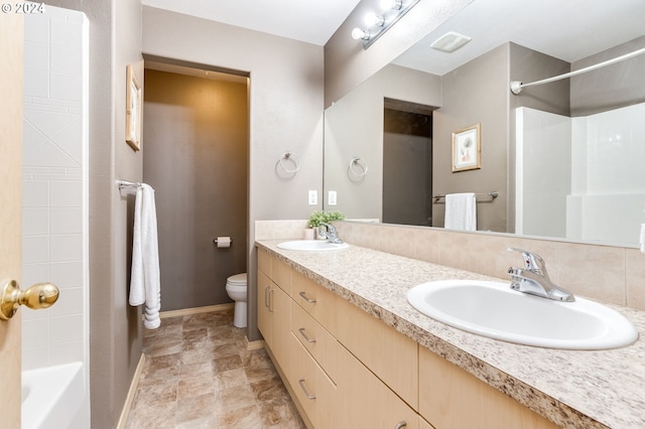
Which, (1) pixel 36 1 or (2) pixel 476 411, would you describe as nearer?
(2) pixel 476 411

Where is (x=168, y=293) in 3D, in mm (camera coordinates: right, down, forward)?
(-1457, 750, 2729)

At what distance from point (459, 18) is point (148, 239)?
72.4 inches

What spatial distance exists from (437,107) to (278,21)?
4.62 feet

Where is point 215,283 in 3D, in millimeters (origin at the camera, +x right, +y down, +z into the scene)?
(-1078, 693, 2891)

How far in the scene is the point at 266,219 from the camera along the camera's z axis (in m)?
2.16

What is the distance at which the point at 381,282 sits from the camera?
36.9 inches

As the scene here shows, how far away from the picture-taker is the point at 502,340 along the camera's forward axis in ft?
1.72

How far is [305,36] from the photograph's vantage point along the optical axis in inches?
87.8

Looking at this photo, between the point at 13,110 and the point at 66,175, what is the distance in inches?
32.6

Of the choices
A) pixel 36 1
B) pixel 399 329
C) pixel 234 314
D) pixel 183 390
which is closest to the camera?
pixel 399 329

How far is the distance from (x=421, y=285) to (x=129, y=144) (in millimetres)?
1599

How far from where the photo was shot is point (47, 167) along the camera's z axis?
1143 millimetres

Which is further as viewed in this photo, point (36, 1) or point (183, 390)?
point (183, 390)

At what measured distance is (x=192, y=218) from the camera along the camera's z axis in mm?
2820

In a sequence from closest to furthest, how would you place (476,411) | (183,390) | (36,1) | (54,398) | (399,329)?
(476,411)
(399,329)
(54,398)
(36,1)
(183,390)

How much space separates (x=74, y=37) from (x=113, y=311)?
115 centimetres

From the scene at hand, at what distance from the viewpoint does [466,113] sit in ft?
3.86

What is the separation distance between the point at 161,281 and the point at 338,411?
236 centimetres

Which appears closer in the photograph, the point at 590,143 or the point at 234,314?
the point at 590,143

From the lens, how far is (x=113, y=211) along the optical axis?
1268 mm

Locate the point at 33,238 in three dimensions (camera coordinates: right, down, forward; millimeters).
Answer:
(-1137, 93, 1134)

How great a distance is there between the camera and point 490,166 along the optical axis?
108cm
